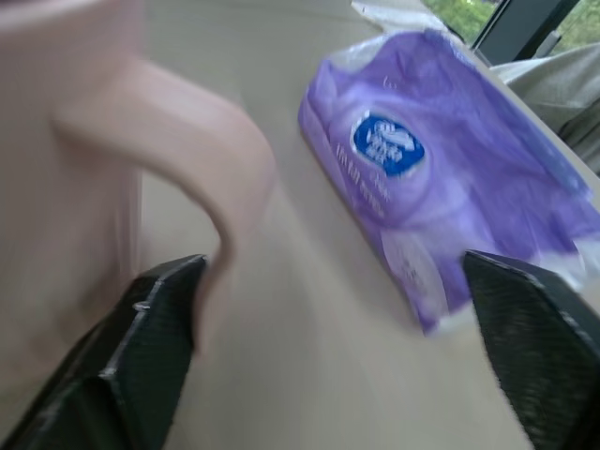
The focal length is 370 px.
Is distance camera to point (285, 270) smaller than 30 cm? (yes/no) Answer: Yes
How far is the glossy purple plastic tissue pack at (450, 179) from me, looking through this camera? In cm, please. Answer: Depth: 15.5 cm.
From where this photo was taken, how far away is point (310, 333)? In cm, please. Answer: Depth: 12.5 cm.
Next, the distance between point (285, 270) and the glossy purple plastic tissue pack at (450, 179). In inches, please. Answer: Straight line: 3.1 in.
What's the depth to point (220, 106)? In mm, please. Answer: Close to 71 mm.
